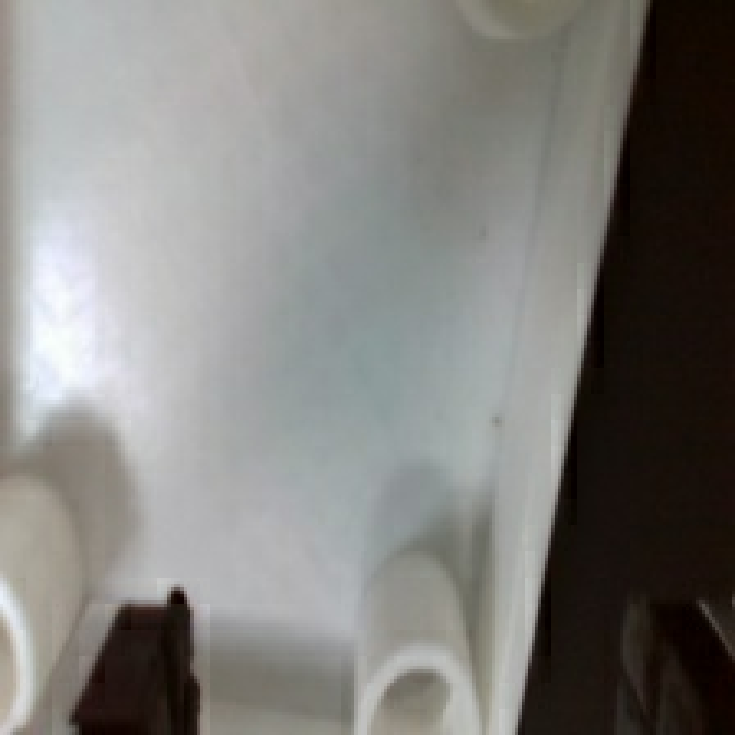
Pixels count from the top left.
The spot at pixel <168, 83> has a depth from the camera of 0.134 m.
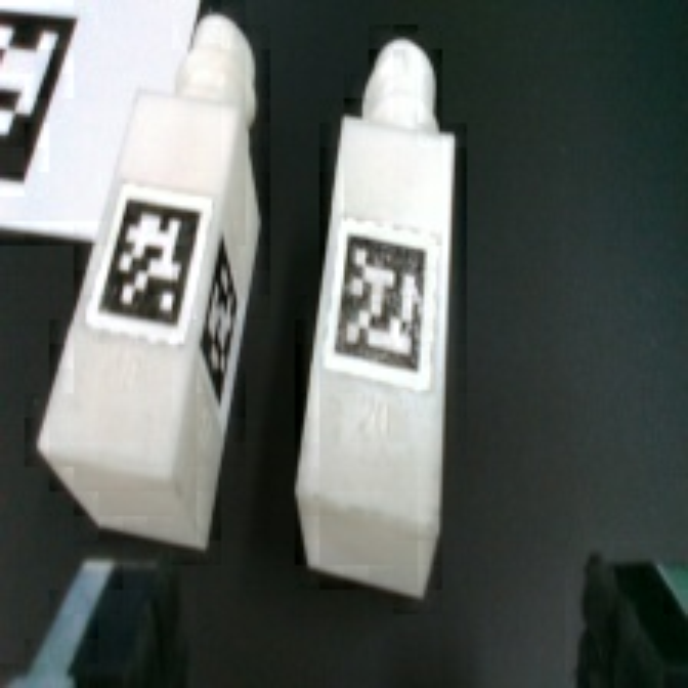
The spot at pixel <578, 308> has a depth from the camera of 0.151 m.
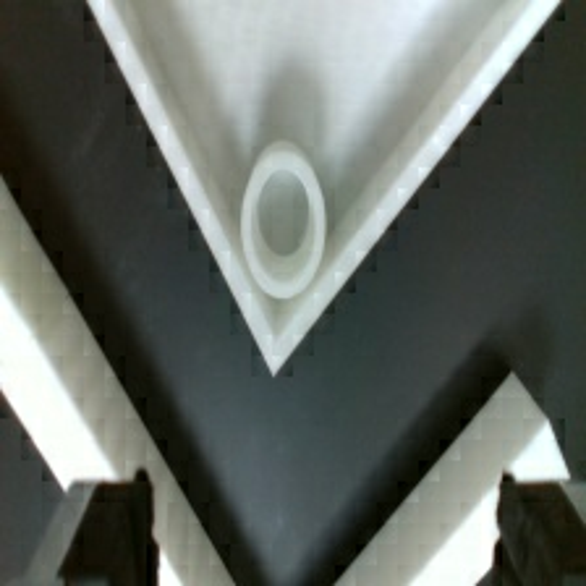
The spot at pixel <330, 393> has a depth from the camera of 0.198 m.
